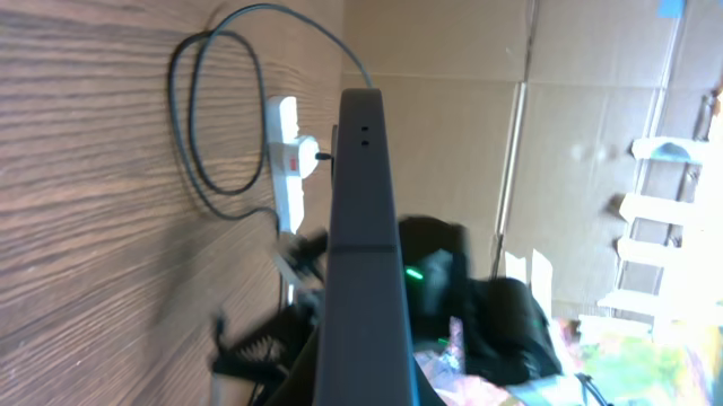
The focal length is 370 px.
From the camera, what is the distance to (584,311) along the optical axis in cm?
96.9

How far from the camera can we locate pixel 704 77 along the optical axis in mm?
811

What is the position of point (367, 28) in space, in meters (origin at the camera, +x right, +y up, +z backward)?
(0.012, 0.428, -0.892)

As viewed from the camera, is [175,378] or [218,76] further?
[218,76]

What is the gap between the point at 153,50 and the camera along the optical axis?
0.28m

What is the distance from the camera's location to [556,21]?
0.83 meters

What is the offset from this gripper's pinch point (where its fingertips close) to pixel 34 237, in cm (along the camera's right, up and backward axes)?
(-18.2, 1.5, -10.7)

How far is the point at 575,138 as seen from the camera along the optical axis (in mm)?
877

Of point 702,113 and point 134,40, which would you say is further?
point 702,113

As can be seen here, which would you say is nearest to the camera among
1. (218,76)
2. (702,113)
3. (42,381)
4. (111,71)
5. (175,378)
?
(42,381)

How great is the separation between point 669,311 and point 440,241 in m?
1.01

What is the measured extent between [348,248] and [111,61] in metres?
0.26

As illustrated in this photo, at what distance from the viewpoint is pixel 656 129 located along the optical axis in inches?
33.31

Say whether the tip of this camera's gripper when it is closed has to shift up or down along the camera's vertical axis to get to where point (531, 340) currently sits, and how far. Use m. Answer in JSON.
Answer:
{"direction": "down", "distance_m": 0.071}

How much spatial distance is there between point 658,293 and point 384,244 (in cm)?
115.6

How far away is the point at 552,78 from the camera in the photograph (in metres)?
0.86

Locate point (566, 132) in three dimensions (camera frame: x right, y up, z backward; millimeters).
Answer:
(490, 172, -877)

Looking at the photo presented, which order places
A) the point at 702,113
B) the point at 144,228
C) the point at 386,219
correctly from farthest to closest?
the point at 702,113 > the point at 144,228 > the point at 386,219

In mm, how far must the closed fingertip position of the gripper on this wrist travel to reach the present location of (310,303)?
237

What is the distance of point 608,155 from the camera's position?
0.87m

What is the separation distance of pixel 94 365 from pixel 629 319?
45.24 inches

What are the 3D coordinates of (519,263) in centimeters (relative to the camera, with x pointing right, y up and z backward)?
(41.3, -15.7, -96.6)

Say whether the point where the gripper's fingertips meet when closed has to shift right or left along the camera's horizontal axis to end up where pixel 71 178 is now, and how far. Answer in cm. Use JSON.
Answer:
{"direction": "left", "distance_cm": 17.6}

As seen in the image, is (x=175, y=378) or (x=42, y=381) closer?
(x=42, y=381)

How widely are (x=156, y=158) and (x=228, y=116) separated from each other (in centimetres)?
12.1

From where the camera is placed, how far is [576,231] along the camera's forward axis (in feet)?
3.03

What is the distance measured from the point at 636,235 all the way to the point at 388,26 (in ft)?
2.63
